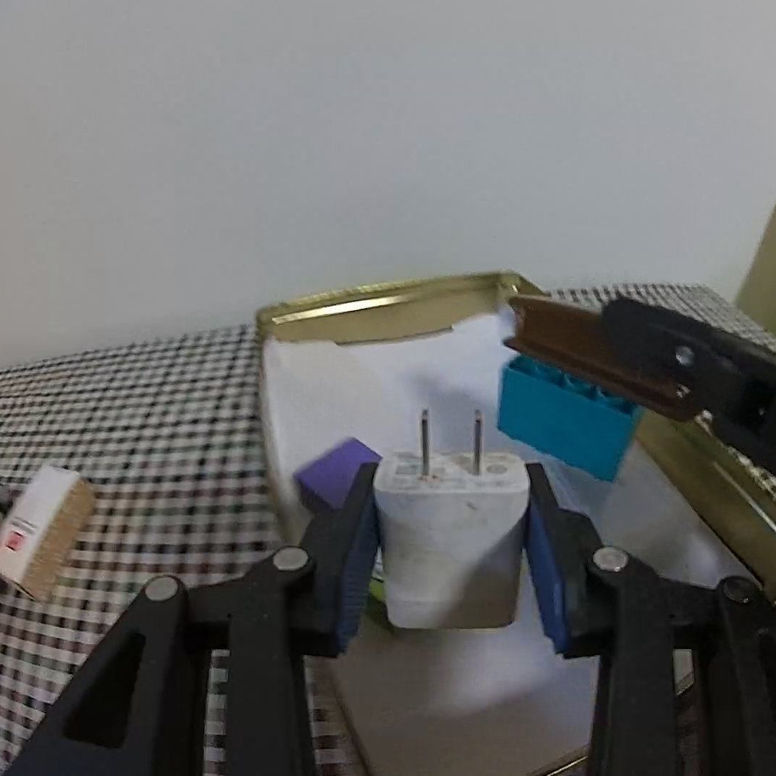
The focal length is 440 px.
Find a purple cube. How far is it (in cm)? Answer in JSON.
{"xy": [324, 482], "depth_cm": 18.6}
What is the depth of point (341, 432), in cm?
24.0
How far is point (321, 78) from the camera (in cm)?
25.5
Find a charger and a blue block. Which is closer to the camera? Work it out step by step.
Charger: at (453, 514), depth ≈ 10.0 cm
Blue block: at (549, 410), depth ≈ 18.5 cm
Depths: 10.0 < 18.5
Answer: charger
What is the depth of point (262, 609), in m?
0.062
